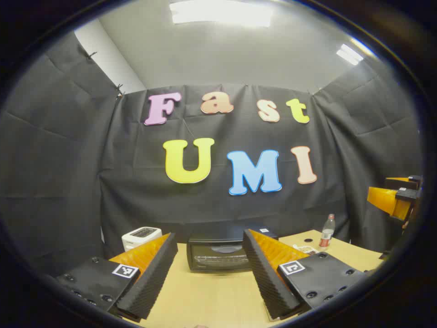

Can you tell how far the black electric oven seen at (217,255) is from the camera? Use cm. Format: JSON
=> {"value_cm": 47.3}
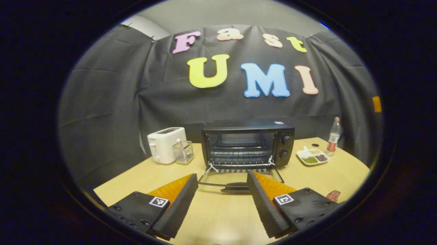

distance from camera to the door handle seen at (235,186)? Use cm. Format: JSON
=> {"value_cm": 28.0}
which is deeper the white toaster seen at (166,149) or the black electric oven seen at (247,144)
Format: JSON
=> {"value": "black electric oven"}
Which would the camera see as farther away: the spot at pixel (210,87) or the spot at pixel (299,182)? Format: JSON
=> {"value": "spot at pixel (210,87)"}
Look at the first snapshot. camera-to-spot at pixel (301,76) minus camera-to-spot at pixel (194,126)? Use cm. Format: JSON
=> {"value_cm": 58.1}
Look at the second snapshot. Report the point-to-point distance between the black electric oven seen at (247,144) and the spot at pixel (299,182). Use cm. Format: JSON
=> {"value_cm": 36.0}
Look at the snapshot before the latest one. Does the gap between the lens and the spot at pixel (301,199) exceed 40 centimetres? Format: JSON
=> {"value": true}
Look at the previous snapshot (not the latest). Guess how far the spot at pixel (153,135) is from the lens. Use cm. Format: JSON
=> {"value_cm": 101.0}
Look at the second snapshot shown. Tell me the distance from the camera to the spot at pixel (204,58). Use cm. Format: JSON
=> {"value_cm": 75.9}
